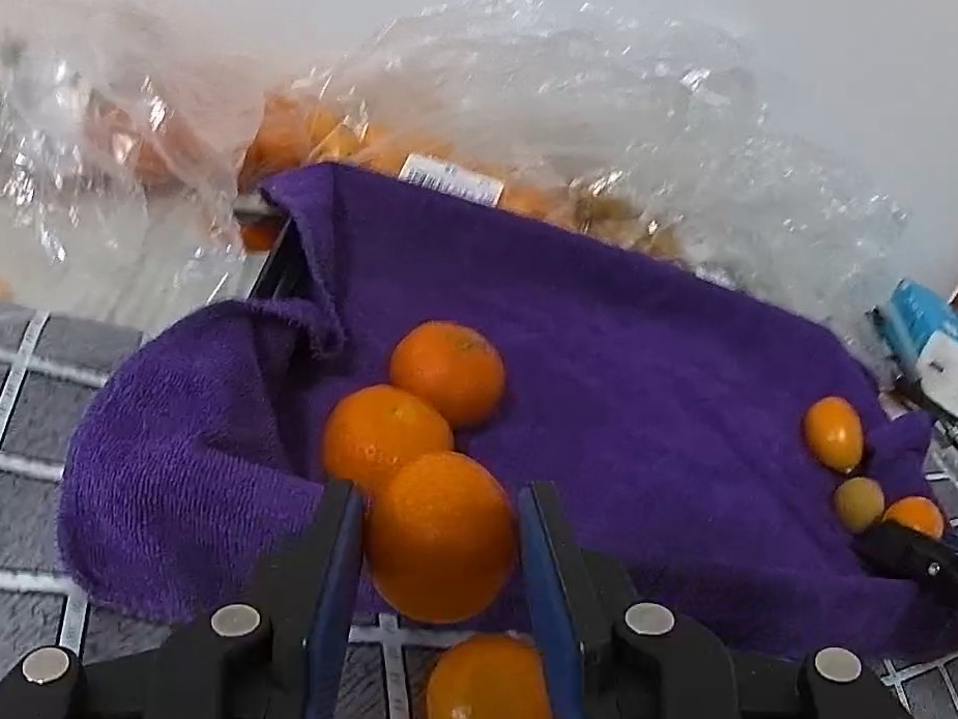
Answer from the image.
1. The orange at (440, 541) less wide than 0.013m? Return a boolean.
false
